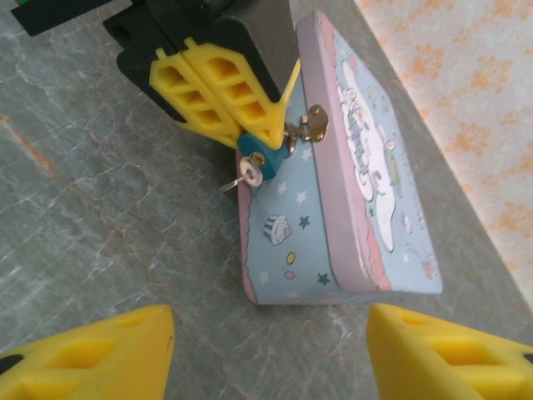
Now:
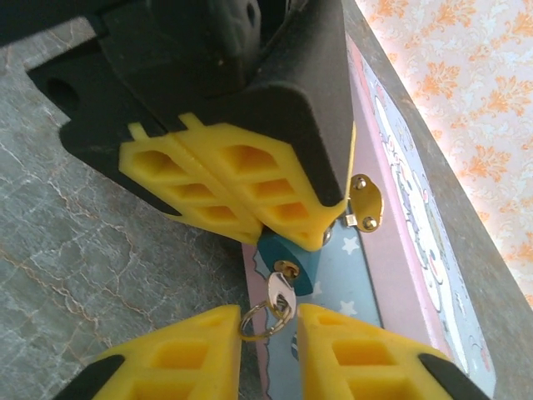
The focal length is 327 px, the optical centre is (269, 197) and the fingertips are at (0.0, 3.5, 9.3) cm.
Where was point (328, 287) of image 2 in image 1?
[290, 185]
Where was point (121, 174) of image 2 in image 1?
[150, 87]
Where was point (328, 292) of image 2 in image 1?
[290, 189]
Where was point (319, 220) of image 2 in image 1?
[273, 117]
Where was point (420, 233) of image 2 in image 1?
[365, 154]
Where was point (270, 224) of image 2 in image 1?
[243, 123]
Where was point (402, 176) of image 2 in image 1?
[358, 116]
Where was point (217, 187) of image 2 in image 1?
[207, 93]
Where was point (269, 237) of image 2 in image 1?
[244, 136]
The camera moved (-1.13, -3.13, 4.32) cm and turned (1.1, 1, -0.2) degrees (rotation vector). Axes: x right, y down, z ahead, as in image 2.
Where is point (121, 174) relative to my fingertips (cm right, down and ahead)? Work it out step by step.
Same point in image 1: (150, 87)
Lens distortion: small
Without the rotation = (150, 87) rotated by (-1.1, -1, 0.2) degrees = (145, 93)
Parallax in y = 93 − 174 = -81 px
Pixels from centre = 93 − 197 = -104 px
Depth = (focal length × move down − pixels from centre × move ahead) / parallax = (327 × (-3.13) − (-104) × 4.32) / (-81) = (-1023.51 − (-449.28)) / (-81) = -574.23 / (-81) = 7.1 cm
Right of the camera = (x − centre x) × depth / focal length = (121 − 269) × 7.1 / 327 = -3.2 cm
Down from the camera = (y − centre y) × depth / focal length = (174 − 197) × 7.1 / 327 = -0.5 cm
Offset = (right, down, depth) − fingertips = (-3.2, -0.5, 7.1) − (0.0, 3.5, 9.3) = (-3.2, -4.0, -2.2) cm
If I closed now, would that point be between the fingertips? no
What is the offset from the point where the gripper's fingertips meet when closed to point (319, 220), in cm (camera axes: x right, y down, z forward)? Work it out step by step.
Same point in image 1: (273, 117)
Lens distortion: small
Without the rotation = (273, 117) rotated by (-1.1, -1, 0.2) degrees = (268, 124)
Parallax in y = 124 − 220 = -96 px
Pixels from centre = 124 − 197 = -73 px
Depth = (focal length × move down − pixels from centre × move ahead) / parallax = (327 × (-3.13) − (-73) × 4.32) / (-96) = (-1023.51 − (-315.36)) / (-96) = -708.15 / (-96) = 7.4 cm
Right of the camera = (x − centre x) × depth / focal length = (319 − 269) × 7.4 / 327 = 1.1 cm
Down from the camera = (y − centre y) × depth / focal length = (220 − 197) × 7.4 / 327 = 0.5 cm
Offset = (right, down, depth) − fingertips = (1.1, 0.5, 7.4) − (0.0, 3.5, 9.3) = (1.1, -3.0, -1.9) cm
If I closed now, would that point be between the fingertips? no
